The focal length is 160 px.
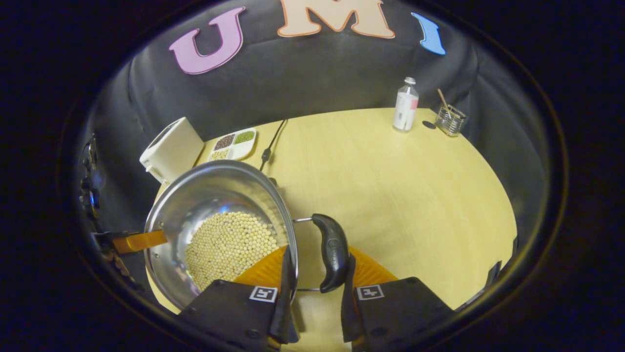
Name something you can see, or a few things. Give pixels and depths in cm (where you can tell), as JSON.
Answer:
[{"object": "yellow table", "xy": [390, 195], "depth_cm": 28.3}, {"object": "wire holder", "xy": [450, 120]}, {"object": "bottle", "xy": [405, 105], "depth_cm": 32.4}, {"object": "pot", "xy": [215, 188], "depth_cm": 21.4}]

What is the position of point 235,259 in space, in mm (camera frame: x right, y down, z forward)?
(-111, 129, 178)

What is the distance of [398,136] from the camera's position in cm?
39.0

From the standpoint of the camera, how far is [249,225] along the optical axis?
21.1 centimetres

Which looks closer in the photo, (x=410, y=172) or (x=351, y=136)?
(x=410, y=172)

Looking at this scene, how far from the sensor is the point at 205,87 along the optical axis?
1.077 ft

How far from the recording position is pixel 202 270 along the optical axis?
165 millimetres

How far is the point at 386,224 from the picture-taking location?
246mm

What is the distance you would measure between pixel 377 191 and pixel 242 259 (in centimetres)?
27.4

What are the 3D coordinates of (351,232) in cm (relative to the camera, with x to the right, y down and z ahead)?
(6.5, 10.2, 24.9)

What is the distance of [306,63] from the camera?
337 millimetres

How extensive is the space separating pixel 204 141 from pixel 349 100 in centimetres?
54.9

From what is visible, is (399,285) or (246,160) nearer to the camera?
(399,285)

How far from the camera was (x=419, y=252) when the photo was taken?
19.9 cm

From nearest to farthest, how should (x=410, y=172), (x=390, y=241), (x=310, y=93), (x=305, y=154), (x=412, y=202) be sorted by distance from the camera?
1. (x=390, y=241)
2. (x=412, y=202)
3. (x=410, y=172)
4. (x=305, y=154)
5. (x=310, y=93)

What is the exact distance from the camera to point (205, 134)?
45.2cm

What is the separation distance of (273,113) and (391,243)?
0.531m

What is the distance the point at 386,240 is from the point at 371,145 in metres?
0.267
